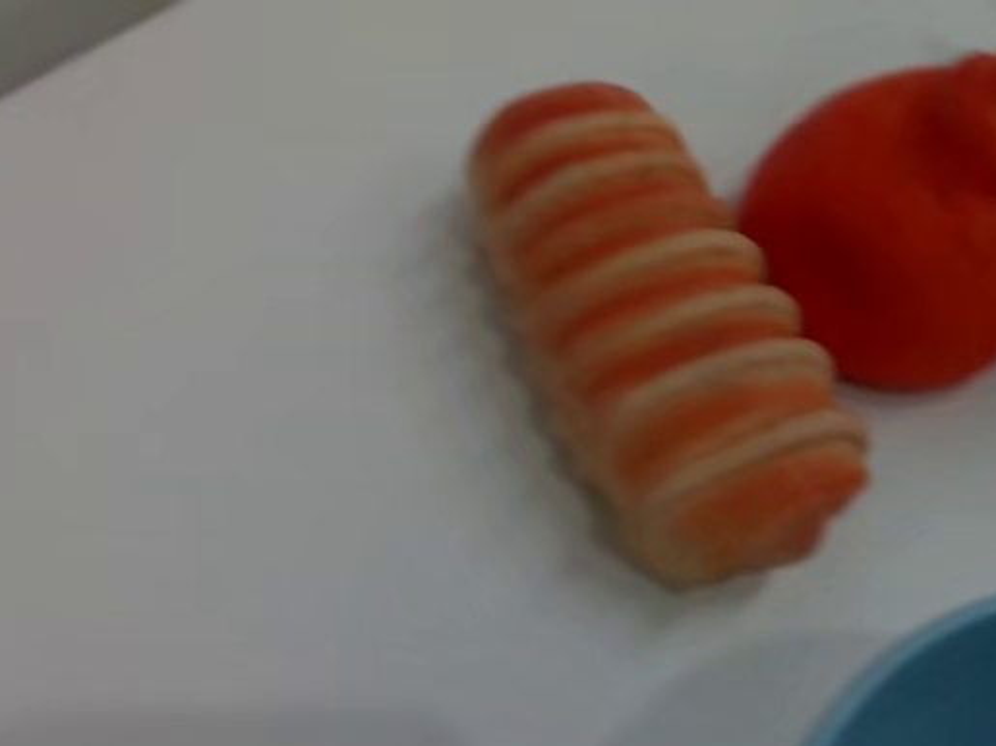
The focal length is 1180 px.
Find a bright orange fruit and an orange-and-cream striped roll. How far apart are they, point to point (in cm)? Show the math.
Bright orange fruit: pixel (917, 215), depth ≈ 27.7 cm
Orange-and-cream striped roll: pixel (666, 329), depth ≈ 26.3 cm
Difference in the image plane ≈ 6.6 cm
Depth difference = 27.7 − 26.3 = 1.4 cm
Straight-line distance = √(difference in the image plane² + depth difference²) = √(6.6² + 1.4²) = 6.7 cm
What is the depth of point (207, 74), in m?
0.353
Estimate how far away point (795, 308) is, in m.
0.278
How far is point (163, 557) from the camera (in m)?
0.263
